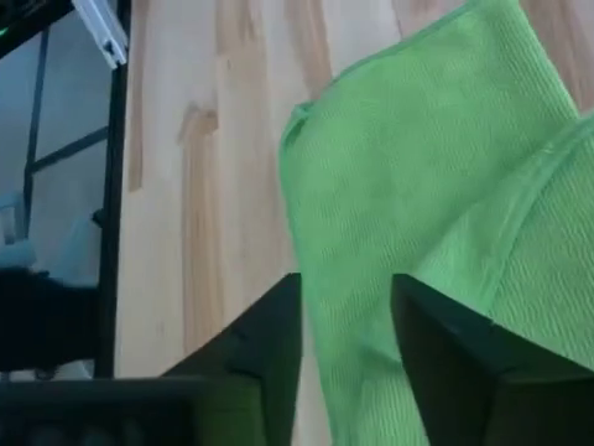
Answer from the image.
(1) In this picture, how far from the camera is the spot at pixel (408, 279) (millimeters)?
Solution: Roughly 101 millimeters.
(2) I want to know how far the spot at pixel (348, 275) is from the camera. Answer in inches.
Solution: Around 8.4 inches.
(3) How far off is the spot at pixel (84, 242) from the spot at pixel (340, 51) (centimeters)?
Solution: 24.1 centimeters
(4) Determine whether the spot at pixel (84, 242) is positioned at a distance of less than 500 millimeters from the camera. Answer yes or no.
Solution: yes
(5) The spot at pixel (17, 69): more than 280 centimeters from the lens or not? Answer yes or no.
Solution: no
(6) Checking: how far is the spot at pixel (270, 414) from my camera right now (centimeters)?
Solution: Somewhere near 5.6 centimeters.
